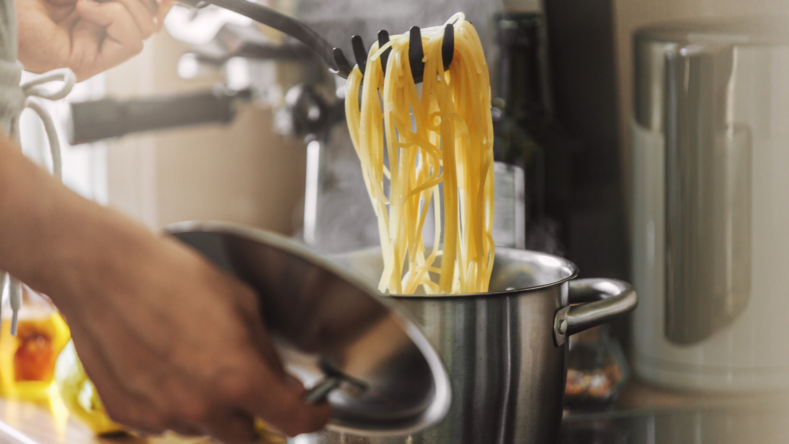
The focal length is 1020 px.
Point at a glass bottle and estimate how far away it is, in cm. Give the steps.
Pixel: (532, 128)
Edges: (511, 13), (554, 252)
Size in pixels = sqrt((554 - 511)^2 + (252 - 13)^2) = 243 px
Real size ≈ 24.1 cm
Distance = focal length * real size / size in pixels = 1020 * 24.1 / 243 = 101.2 cm
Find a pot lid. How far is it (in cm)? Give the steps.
Pixel: (332, 330)
Edges: (190, 222), (436, 423)
Size in pixels = sqrt((436 - 190)^2 + (423 - 222)^2) = 318 px
Real size ≈ 19.1 cm
Distance = focal length * real size / size in pixels = 1020 * 19.1 / 318 = 61.3 cm
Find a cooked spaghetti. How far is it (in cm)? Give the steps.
Pixel: (428, 162)
Edges: (424, 35), (440, 292)
Size in pixels = sqrt((440 - 424)^2 + (292 - 35)^2) = 257 px
Real size ≈ 19.8 cm
Distance = focal length * real size / size in pixels = 1020 * 19.8 / 257 = 78.6 cm
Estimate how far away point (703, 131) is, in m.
0.895
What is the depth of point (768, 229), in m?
0.885
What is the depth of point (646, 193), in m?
0.950
